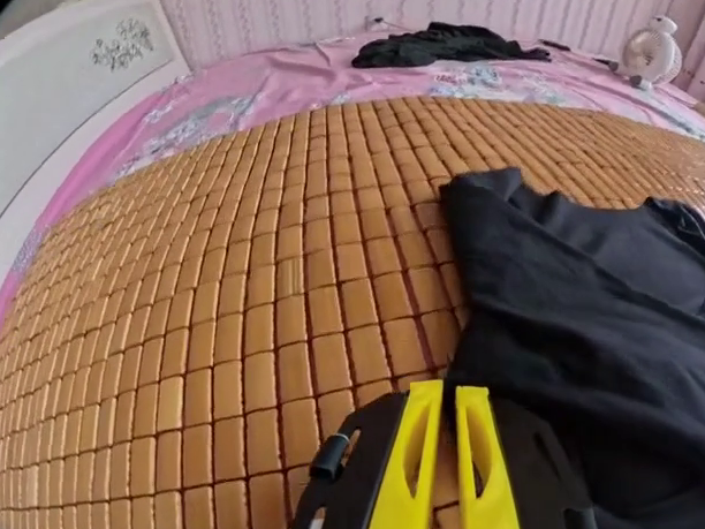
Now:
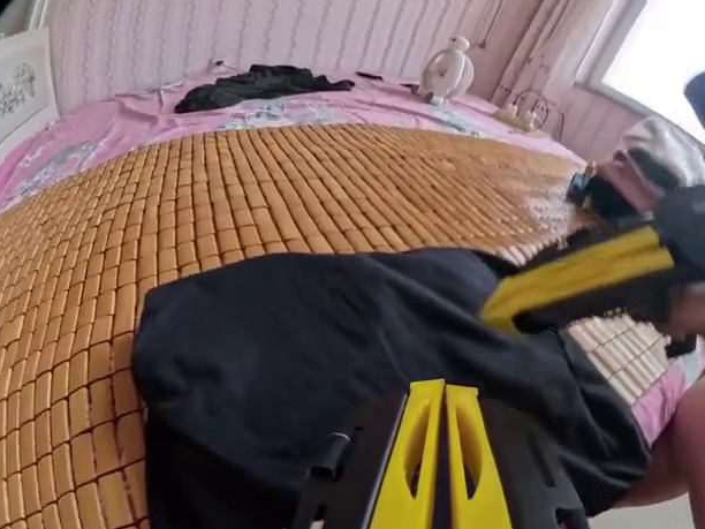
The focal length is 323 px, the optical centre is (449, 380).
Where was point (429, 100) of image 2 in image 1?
[637, 84]
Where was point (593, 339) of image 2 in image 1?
out of view
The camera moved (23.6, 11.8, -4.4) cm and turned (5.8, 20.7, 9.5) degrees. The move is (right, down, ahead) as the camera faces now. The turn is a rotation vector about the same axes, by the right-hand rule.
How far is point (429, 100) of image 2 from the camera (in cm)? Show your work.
Match in image 1: (637, 84)
Lens distortion: too large to triangulate
Depth by eye: about 96.2 cm
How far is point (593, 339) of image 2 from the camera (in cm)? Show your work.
Match in image 1: out of view, so can't triangulate
Depth by eye: about 38.0 cm
